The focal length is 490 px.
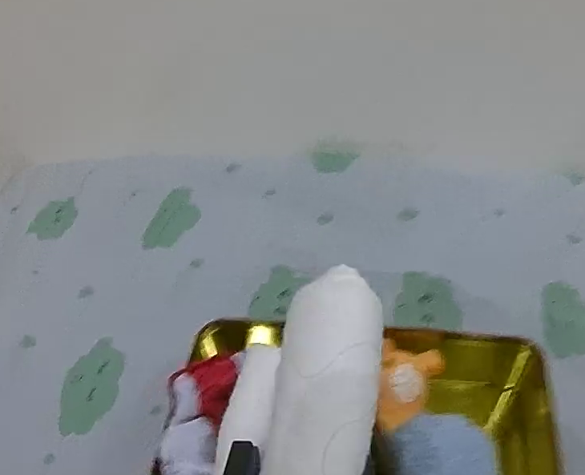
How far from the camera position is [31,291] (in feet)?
1.142

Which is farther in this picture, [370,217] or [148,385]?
[370,217]

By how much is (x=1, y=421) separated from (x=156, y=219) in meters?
0.199

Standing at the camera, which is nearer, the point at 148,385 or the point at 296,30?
the point at 148,385

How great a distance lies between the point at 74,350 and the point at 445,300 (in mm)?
246

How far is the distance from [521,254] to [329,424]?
0.890ft

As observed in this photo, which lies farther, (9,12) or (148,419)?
(9,12)

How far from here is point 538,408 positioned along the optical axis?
19.9 centimetres

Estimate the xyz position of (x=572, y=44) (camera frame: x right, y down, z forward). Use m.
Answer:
(0.206, -0.154, 0.307)

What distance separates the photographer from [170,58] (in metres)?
0.394

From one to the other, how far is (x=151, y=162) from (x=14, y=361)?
0.232 meters

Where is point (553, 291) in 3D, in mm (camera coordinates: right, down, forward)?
(173, 30, 292)

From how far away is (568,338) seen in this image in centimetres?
26.4

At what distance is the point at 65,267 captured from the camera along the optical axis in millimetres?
364

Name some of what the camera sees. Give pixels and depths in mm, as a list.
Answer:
- open gold tin [534,412]: 202 mm

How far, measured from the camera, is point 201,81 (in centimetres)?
40.6

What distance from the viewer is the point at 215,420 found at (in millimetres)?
183

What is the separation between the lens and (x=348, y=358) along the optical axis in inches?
4.07
